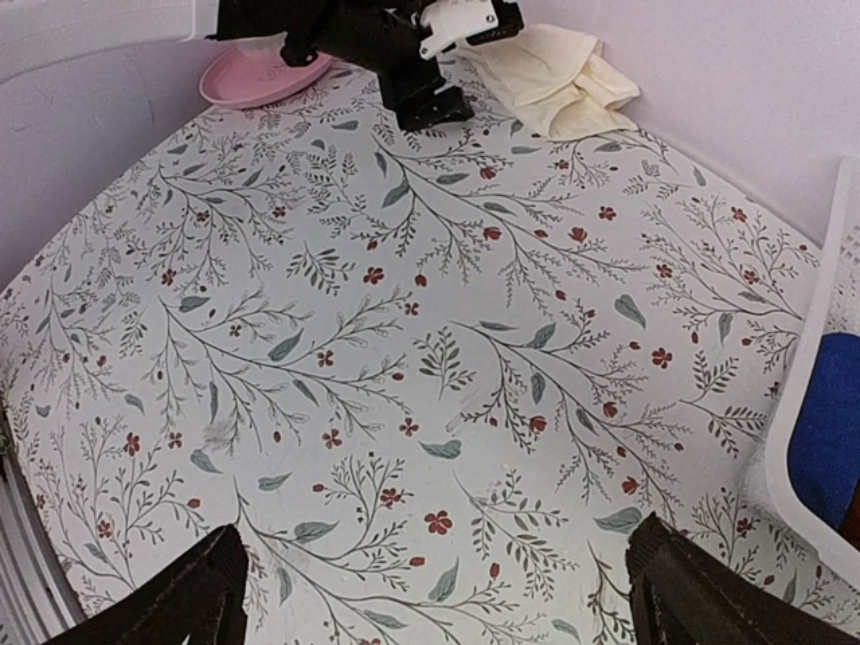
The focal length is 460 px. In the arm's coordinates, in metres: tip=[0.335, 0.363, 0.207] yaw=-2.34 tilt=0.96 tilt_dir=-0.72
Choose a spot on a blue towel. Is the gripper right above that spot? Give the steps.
Blue towel: at (813, 450)
Where the gripper would land: (462, 555)
Offset right in the picture: about 0.231 m
Offset up in the picture: about 0.027 m
Picture right, in the arm's axes = (cos(yaw), sin(yaw)) = (cos(-2.34), sin(-2.34)) = (-0.696, -0.718)
Picture up, in the arm's axes = (-sin(yaw), cos(yaw)) = (0.718, -0.696)
Move = offset right * picture right + offset up * picture up = 0.231 * (-0.696, -0.718) + 0.027 * (0.718, -0.696) = (-0.141, -0.185) m
Target = tip + move = (0.335, 0.363) + (-0.141, -0.185) = (0.194, 0.178) m
Length of the move = sqrt((-0.141)^2 + (-0.185)^2) = 0.233 m
Lined up (within 0.02 m)? 0.233 >= 0.02, so no
